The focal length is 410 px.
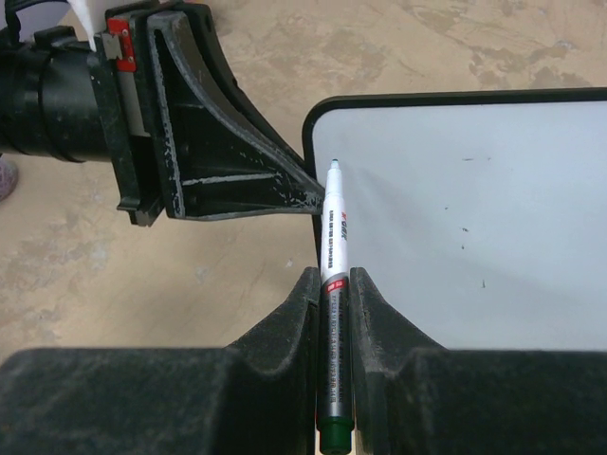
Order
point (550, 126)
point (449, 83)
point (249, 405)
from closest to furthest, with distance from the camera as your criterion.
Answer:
point (249, 405) < point (550, 126) < point (449, 83)

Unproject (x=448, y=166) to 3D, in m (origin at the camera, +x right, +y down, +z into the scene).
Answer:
(0.079, -0.033, 0.218)

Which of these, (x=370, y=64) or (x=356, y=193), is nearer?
(x=356, y=193)

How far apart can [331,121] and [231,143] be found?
5.2cm

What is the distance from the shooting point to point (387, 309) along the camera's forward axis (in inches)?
4.00

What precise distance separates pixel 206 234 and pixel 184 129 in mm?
211

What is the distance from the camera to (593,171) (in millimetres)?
205

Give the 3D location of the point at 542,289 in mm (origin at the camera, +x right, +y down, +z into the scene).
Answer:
(158, 41, 258)

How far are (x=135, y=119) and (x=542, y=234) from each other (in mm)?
228

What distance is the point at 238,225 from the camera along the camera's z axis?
1.336 feet

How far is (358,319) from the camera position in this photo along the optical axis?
0.098 meters

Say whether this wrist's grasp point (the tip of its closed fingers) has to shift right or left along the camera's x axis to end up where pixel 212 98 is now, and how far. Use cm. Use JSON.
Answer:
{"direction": "left", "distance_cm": 5.4}

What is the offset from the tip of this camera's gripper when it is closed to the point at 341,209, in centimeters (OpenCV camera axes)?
(0.4, -2.5, 2.2)

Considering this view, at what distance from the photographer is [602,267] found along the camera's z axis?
0.239 metres

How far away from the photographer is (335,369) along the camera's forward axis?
0.108 metres

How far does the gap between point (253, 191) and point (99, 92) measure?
8.4 cm

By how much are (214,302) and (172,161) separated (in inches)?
8.13

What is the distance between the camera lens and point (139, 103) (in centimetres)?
18.7

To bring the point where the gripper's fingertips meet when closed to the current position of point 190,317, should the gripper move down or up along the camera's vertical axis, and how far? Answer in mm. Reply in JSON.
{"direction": "down", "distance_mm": 65}

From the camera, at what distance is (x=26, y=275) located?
1.412ft

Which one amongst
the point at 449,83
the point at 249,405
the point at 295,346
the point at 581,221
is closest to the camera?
the point at 249,405

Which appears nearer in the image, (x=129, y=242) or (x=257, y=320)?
(x=257, y=320)

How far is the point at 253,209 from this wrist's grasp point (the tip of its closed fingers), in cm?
9.8

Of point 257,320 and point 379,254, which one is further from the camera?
point 257,320

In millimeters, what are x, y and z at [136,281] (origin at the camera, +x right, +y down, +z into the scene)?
(-159, 51, 407)

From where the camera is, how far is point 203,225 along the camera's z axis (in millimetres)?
414

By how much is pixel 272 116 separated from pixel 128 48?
27.1 centimetres
